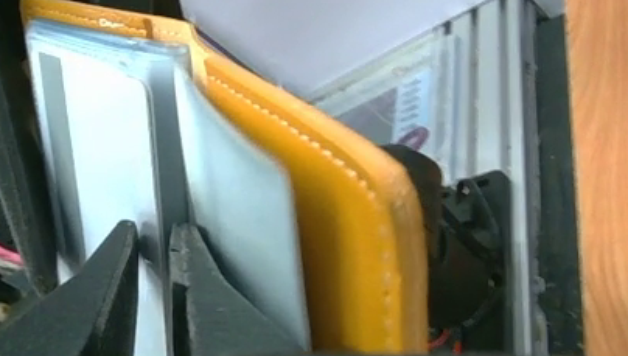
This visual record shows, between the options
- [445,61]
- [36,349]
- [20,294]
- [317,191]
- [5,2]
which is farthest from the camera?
[20,294]

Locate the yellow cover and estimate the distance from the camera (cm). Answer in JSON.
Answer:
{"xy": [341, 215], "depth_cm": 10.6}

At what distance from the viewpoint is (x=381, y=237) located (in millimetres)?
103

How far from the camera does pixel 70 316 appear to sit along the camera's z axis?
3.41 inches

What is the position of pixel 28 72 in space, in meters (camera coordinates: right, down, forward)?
(-0.079, -0.029, 0.173)

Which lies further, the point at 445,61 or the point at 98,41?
the point at 445,61

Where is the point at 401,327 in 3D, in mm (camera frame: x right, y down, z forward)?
(13, 23, 107)

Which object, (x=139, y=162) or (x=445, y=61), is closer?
(x=139, y=162)

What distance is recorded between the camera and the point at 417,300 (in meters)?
0.108

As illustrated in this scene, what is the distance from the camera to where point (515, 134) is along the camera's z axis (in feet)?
1.867

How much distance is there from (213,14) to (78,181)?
60.9 cm

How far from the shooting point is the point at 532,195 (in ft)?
1.776

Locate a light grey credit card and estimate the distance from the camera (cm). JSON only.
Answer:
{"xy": [100, 137], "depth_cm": 14.6}

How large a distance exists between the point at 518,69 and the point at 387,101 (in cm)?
14.2

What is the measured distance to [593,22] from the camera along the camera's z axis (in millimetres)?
574

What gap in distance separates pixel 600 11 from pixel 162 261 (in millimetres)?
527

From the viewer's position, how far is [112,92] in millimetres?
137

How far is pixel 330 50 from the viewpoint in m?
0.762

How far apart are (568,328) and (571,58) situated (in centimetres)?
21.8
